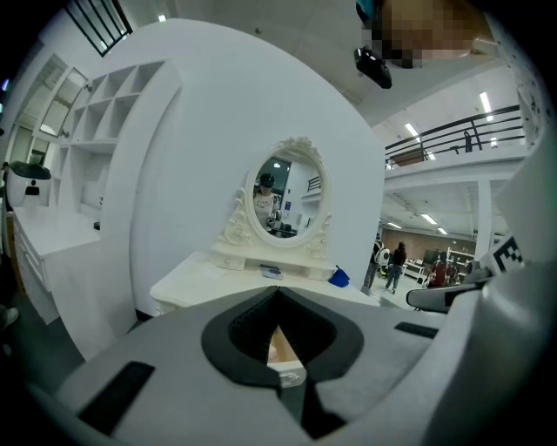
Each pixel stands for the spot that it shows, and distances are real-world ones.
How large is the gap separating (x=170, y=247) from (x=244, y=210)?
1.726 feet

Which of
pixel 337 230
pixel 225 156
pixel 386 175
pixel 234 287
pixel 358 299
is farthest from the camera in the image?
pixel 386 175

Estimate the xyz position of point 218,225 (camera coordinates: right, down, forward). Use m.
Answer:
(-0.343, 0.010, 0.727)

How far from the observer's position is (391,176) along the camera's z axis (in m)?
2.77

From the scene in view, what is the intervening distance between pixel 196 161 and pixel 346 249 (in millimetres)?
1196

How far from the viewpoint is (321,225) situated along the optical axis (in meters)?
0.84

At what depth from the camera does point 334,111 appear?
0.84 m

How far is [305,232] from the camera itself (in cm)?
84.0

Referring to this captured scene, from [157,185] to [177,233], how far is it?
1.070 feet

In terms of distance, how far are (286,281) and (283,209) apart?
42.4cm

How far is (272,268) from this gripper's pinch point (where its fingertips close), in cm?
68.6

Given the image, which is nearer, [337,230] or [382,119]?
[337,230]

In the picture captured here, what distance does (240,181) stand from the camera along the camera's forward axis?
734mm

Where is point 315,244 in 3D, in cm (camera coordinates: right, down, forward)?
(24.8, 13.8, 84.3)

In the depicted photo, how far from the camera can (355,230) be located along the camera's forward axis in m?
0.95

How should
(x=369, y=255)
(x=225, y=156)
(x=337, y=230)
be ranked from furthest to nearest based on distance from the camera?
(x=369, y=255) → (x=337, y=230) → (x=225, y=156)

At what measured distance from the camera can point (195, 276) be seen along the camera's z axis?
466 mm

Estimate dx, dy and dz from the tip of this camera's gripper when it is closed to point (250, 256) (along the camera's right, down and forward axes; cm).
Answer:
(-14.7, 11.4, 53.4)

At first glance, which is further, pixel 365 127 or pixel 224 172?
pixel 365 127

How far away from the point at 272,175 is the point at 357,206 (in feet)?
2.27

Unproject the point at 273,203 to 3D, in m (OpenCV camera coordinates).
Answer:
(-0.025, -0.123, 0.797)

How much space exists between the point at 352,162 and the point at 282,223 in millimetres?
749

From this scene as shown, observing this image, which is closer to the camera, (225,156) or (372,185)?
(225,156)

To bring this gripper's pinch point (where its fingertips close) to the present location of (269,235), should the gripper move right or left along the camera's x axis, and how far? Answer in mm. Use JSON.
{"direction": "left", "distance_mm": 58}

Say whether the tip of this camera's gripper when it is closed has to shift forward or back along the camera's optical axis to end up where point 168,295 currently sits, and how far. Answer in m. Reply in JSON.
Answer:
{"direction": "forward", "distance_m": 0.199}

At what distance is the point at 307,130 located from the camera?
79.1cm

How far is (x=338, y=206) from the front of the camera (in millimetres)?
883
